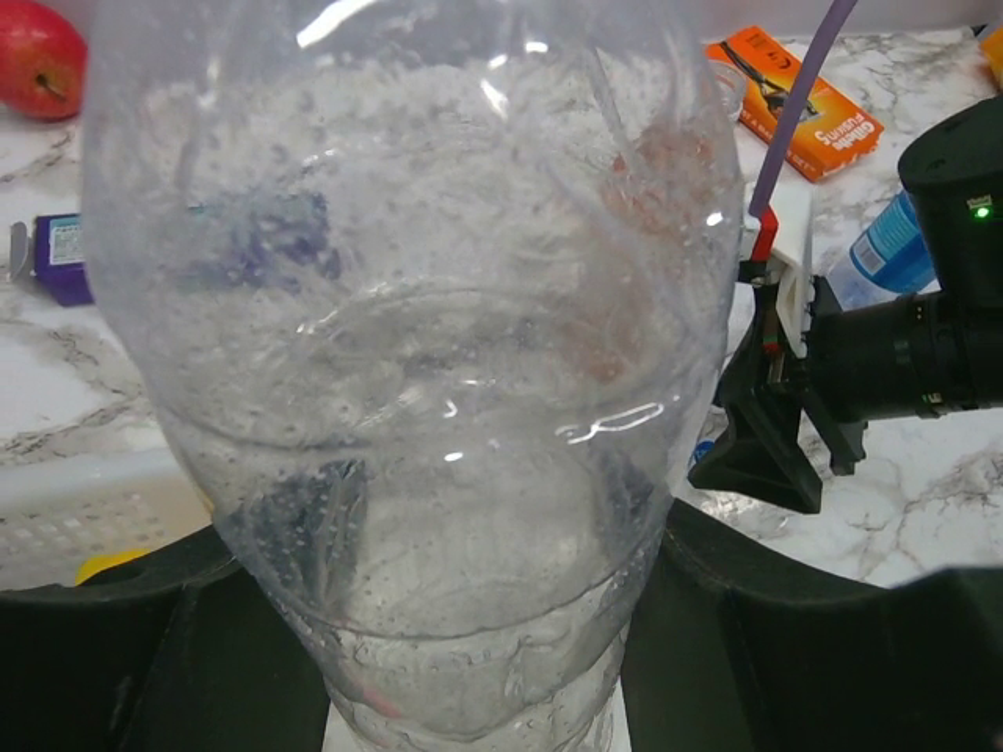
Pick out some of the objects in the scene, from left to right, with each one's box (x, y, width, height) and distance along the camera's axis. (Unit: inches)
- red apple: [0, 0, 88, 121], 17.4 in
- white plastic basket: [0, 450, 210, 141], 11.2 in
- purple box: [31, 215, 63, 92], 15.3 in
- orange box: [707, 27, 177, 155], 23.1 in

